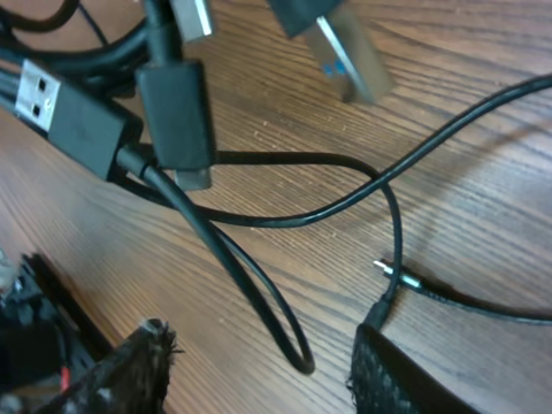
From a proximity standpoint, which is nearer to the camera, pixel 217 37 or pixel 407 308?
pixel 407 308

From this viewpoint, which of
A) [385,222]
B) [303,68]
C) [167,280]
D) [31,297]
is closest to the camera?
[385,222]

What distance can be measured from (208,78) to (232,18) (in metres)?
0.05

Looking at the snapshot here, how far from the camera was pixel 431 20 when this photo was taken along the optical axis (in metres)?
0.21

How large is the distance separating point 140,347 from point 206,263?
24.1cm

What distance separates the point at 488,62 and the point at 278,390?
0.25 metres

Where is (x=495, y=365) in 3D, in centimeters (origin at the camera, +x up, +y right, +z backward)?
(-8.3, 11.4, -19.6)

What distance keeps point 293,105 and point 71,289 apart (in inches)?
14.37

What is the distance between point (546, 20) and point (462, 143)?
6.7 centimetres

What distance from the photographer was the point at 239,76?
0.966 feet

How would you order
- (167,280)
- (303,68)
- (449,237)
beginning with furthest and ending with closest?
(167,280)
(303,68)
(449,237)

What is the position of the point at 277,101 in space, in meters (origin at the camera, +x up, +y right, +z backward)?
(0.077, 0.001, -0.273)

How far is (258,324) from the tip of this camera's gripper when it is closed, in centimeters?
19.9

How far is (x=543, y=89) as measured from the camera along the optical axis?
0.18 m

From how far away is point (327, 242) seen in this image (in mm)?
251

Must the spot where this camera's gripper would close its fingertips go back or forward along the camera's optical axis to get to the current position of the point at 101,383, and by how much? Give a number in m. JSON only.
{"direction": "back", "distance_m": 0.032}

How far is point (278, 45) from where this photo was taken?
0.27 metres

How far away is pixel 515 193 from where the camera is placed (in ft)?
0.62

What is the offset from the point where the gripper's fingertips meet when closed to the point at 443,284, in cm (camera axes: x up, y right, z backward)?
(-0.9, 9.6, -11.6)

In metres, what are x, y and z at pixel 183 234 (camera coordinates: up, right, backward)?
(-0.024, -0.083, -0.333)

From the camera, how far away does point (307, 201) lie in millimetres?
260

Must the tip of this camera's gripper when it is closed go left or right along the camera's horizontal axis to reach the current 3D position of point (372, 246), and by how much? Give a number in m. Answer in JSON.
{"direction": "right", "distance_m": 0.062}

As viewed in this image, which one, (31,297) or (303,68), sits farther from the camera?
(31,297)

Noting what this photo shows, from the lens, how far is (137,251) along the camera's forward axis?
37.3 centimetres

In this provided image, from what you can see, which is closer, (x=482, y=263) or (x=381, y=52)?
(x=482, y=263)

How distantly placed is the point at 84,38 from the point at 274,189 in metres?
0.33

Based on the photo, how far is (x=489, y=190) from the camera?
0.20 metres
